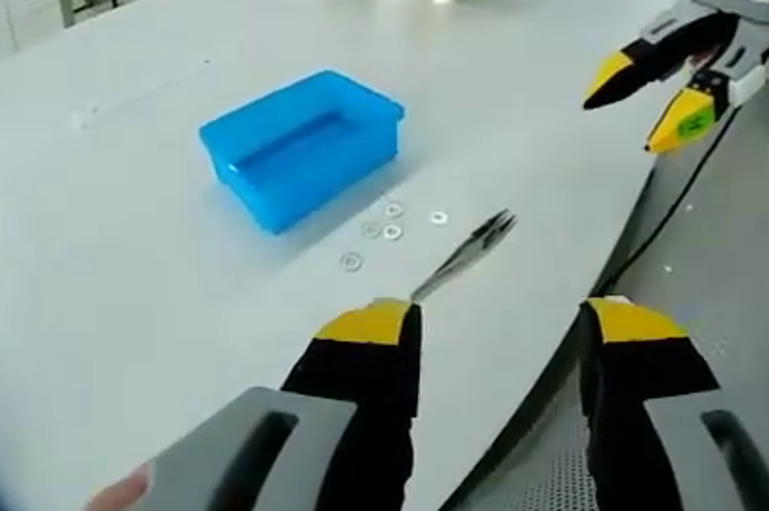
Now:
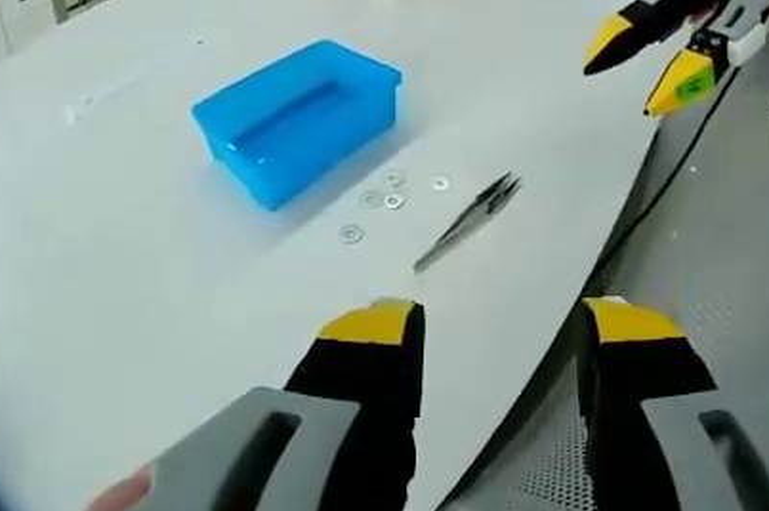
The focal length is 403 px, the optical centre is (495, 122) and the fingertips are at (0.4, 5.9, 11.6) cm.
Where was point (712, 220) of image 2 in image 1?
[707, 257]
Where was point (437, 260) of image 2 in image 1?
[434, 291]
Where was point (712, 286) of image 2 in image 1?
[703, 321]
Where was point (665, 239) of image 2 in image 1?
[657, 275]
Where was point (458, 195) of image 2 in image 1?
[456, 230]
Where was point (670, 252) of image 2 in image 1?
[663, 288]
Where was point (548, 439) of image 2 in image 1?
[539, 459]
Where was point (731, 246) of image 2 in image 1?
[724, 283]
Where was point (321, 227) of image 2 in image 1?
[322, 254]
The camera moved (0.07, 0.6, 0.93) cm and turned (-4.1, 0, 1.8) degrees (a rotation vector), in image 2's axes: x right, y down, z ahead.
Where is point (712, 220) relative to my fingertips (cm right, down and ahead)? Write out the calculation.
Same point in image 1: (707, 257)
Lens distortion: too large to triangulate
Depth ≈ 28.2 cm
Right of the camera ≈ 17.4 cm
Down from the camera ≈ 7.8 cm
Offset = (right, down, depth) − fingertips = (17.4, 7.8, 28.2) − (0.4, 5.9, 11.6) = (17.0, 1.9, 16.6) cm
Between the fingers? no
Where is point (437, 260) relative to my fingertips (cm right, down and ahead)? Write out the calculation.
Same point in image 1: (434, 291)
Lens distortion: small
Without the rotation = (434, 291) rotated by (4.1, 0, -1.8) degrees = (440, 260)
Disparity in x = 440 − 437 = 3 px, too small to triangulate
Depth ≈ 26.5 cm
Right of the camera ≈ -4.0 cm
Down from the camera ≈ 9.5 cm
Offset = (right, down, depth) − fingertips = (-4.0, 9.5, 26.5) − (0.4, 5.9, 11.6) = (-4.4, 3.6, 14.9) cm
Between the fingers? no
